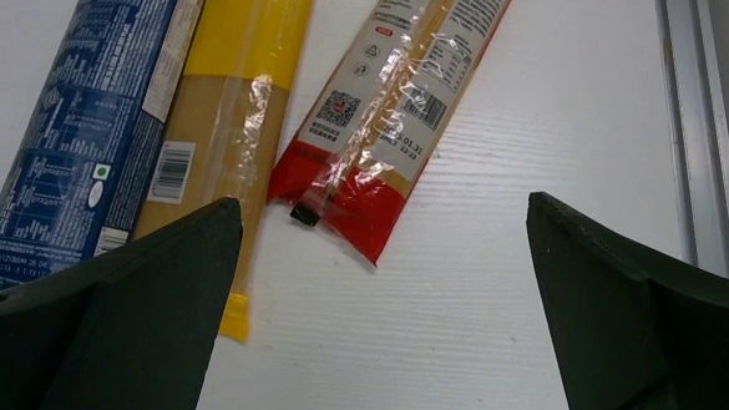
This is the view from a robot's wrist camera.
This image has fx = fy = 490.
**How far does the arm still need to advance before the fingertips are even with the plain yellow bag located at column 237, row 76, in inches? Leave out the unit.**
6.0

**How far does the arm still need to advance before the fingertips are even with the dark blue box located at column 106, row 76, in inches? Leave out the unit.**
5.1

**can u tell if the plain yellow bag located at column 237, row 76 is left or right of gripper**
left

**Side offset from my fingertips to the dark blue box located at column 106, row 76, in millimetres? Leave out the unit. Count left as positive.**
163

